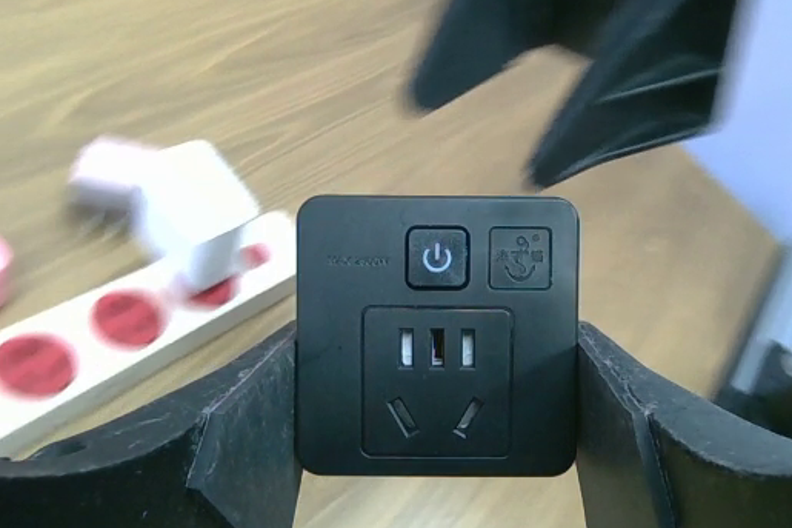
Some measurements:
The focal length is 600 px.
**Question:** Does a 13 centimeters opening suffice to grasp the black square socket adapter @ (439, 302) across its width? Yes or no?
**Answer:** yes

**Question:** Guess how far the pink power strip @ (59, 364) is from the lens. I need it in cm.
**Answer:** 28.5

**Question:** What is the distance between the black square socket adapter @ (439, 302) and the pink power strip @ (59, 364), measured point to point in cm?
**Answer:** 25.1

